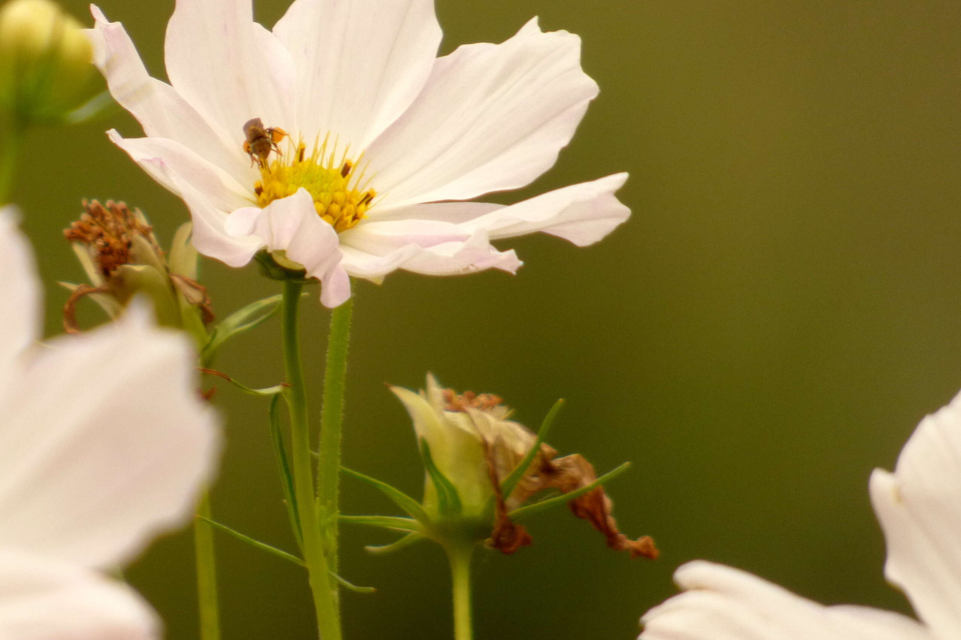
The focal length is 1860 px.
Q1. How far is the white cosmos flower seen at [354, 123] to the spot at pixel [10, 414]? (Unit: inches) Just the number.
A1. 4.7

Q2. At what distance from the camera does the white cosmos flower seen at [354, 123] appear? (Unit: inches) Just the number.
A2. 10.6

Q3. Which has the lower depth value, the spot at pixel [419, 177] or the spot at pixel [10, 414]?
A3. spot at pixel [10, 414]

